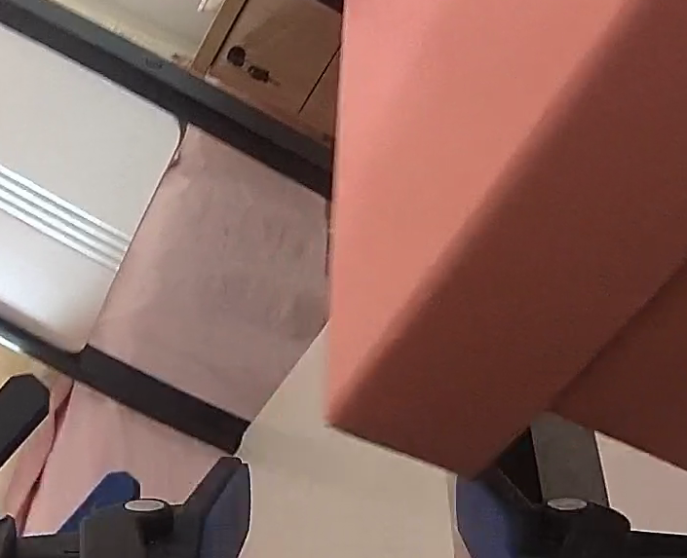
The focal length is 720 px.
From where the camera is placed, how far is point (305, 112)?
1.016 m

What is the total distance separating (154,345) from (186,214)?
23.3 centimetres

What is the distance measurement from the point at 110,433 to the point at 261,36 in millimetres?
563

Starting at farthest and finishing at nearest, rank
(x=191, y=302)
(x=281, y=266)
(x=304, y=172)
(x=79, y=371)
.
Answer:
(x=281, y=266) → (x=191, y=302) → (x=79, y=371) → (x=304, y=172)

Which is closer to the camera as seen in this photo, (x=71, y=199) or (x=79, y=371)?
(x=71, y=199)

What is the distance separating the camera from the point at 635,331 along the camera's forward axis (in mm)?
116

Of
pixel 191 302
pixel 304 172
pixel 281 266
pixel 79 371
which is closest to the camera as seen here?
pixel 304 172

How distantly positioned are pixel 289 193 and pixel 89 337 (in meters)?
0.471

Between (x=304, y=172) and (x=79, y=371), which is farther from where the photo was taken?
(x=79, y=371)

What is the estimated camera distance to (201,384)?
76.6 cm

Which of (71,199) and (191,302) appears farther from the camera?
(191,302)

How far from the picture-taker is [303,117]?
3.339 feet

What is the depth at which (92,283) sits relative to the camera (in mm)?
623

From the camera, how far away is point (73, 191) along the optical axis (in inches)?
22.42

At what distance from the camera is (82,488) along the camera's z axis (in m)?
0.625

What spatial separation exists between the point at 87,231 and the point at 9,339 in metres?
0.171

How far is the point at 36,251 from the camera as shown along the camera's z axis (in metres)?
0.610

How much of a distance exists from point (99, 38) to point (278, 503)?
1.235ft

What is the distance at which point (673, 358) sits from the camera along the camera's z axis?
0.120m

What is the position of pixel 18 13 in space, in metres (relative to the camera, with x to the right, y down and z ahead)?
(-0.241, -0.198, 0.474)

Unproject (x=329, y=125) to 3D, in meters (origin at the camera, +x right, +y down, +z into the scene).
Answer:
(-0.020, -0.220, 1.025)

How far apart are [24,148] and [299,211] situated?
0.540 metres

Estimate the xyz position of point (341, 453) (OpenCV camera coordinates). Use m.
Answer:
(-0.001, 0.116, 0.476)
